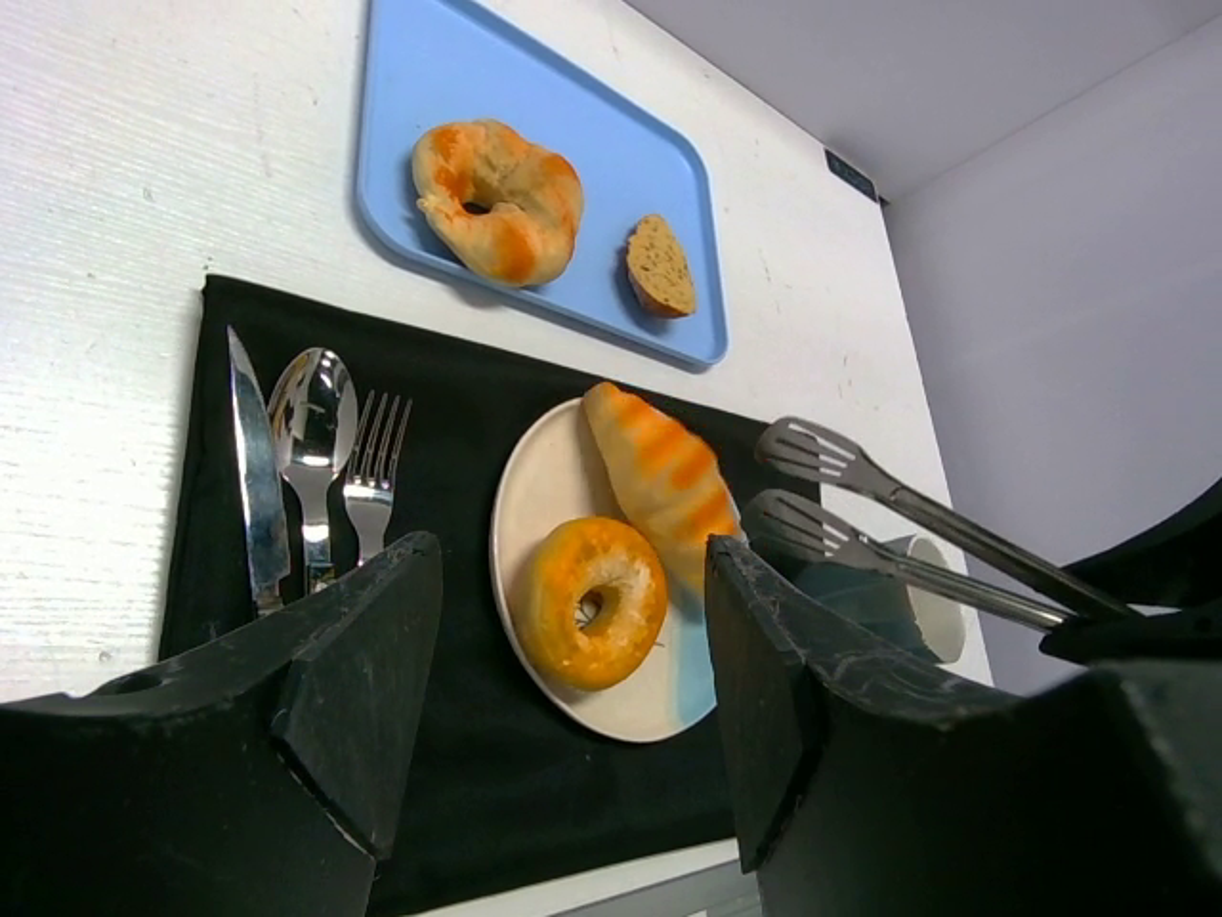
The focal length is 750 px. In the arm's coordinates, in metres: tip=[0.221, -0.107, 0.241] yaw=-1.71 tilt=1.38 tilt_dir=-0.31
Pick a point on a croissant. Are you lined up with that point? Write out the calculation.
Croissant: at (669, 486)
Spot straight below the gripper: (222, 676)
Gap right in the image ≈ 0.197 m
Gap up in the image ≈ 0.119 m
Image right, in the arm's axes = (cos(yaw), sin(yaw)) = (cos(-1.71), sin(-1.71)) = (-0.139, -0.990)
Image up, in the arm's axes = (-sin(yaw), cos(yaw)) = (0.990, -0.139)
Move = gap right · image right + gap up · image up = 0.197 · (-0.139, -0.990) + 0.119 · (0.990, -0.139) = (0.090, -0.212) m
Goal = tip + move = (0.221, -0.107) + (0.090, -0.212) = (0.311, -0.319) m
Length of the move = √(0.090² + (-0.212)²) = 0.230 m
Lined up (within 0.02 m)? 0.230 ≥ 0.02, so no
